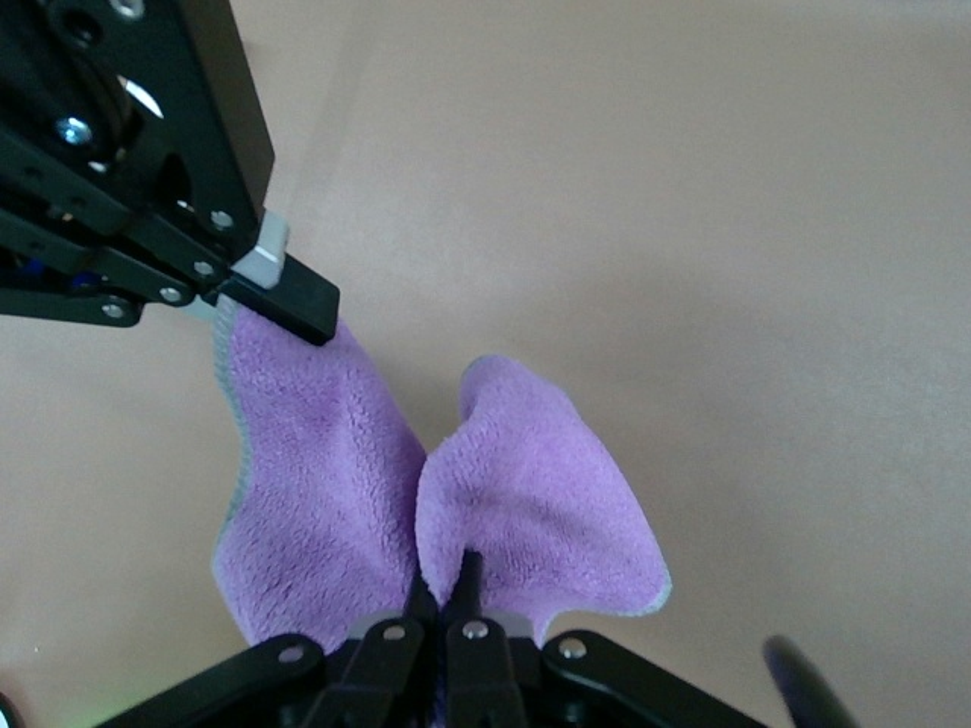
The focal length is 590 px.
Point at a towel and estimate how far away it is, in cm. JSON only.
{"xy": [342, 507], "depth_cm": 17.1}
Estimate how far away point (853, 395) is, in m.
0.41
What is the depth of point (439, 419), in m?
0.47
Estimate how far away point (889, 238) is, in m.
0.40
